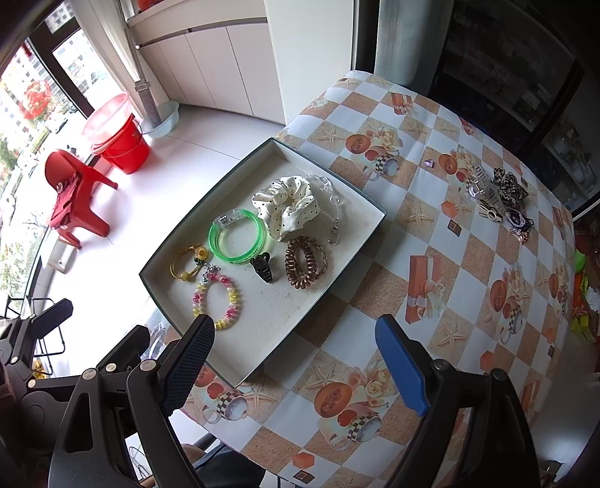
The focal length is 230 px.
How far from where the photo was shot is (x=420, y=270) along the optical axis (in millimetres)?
286

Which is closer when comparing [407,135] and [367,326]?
[367,326]

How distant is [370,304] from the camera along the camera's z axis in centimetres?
28.1

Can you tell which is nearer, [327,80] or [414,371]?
[414,371]

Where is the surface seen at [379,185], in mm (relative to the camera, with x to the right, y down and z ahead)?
(133, -109, 330)

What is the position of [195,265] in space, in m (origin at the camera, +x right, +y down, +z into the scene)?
(-0.142, 0.013, 0.311)

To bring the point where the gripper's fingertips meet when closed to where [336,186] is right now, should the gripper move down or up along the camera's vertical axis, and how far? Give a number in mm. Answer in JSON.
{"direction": "up", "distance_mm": 136}

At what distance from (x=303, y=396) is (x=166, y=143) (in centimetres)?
155.4

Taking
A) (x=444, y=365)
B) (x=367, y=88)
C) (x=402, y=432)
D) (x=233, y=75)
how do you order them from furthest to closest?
(x=233, y=75)
(x=367, y=88)
(x=402, y=432)
(x=444, y=365)

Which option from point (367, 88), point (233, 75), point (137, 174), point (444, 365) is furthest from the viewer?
point (137, 174)

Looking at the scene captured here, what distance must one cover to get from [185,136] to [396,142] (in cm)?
131.2

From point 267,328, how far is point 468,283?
0.979 feet

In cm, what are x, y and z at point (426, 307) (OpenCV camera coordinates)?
(17.9, 7.0, 27.1)

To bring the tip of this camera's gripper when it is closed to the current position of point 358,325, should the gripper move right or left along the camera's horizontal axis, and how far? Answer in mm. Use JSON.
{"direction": "right", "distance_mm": 80}

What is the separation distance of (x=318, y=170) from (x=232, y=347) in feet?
0.888

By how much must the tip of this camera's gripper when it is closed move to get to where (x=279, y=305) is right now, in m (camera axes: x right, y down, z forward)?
(-0.020, 0.025, 0.159)

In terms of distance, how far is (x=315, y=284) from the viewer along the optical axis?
0.293m

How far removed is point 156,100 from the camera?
1125 millimetres

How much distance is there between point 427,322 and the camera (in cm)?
26.5

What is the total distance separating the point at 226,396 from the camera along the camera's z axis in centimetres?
26.0

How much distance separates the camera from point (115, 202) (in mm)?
1112

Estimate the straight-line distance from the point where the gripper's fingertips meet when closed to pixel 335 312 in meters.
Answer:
0.165

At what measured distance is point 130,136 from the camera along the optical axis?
3.182 feet

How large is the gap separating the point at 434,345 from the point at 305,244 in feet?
0.746

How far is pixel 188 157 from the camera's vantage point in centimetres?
113.0

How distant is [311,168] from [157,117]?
4.818 ft

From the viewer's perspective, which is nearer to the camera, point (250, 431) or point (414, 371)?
point (414, 371)
